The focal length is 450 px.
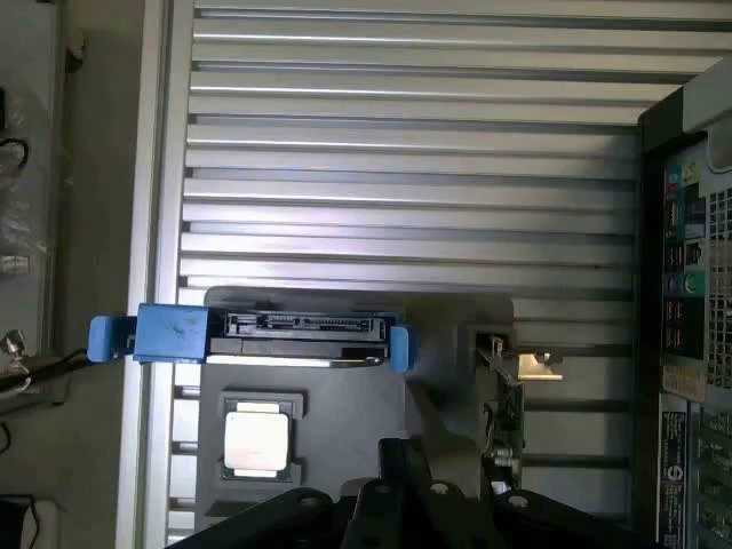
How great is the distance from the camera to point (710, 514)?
0.937 feet

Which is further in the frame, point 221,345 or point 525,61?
point 525,61

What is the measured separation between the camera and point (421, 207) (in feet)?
1.077

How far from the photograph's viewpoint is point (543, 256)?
12.76 inches

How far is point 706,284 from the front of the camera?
0.264 m

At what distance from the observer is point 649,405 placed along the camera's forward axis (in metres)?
0.301

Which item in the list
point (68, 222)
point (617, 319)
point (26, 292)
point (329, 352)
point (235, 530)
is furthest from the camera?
point (68, 222)

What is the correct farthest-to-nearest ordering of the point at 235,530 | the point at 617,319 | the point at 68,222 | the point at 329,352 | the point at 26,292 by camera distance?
the point at 68,222 > the point at 26,292 > the point at 617,319 > the point at 329,352 > the point at 235,530

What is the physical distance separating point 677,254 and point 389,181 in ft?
0.647

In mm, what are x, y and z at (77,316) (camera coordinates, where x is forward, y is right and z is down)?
(1159, -748, 94)

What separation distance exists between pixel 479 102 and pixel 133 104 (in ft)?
3.811

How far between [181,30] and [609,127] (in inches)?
12.93

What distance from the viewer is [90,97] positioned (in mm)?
1190

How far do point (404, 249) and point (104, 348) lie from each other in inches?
8.37

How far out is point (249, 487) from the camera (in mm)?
303

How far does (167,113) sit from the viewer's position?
338 mm

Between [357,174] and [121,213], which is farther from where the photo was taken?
[121,213]

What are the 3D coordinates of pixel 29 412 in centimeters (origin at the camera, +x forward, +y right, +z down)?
(117.2, -88.4, 34.9)

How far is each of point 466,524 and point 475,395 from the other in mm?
236

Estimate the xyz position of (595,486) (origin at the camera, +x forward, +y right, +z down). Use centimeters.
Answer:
(31.5, 16.3, 14.6)

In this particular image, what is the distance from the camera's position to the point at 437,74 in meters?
0.331

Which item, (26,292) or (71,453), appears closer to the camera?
(26,292)

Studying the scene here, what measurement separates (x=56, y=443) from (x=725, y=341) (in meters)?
1.423
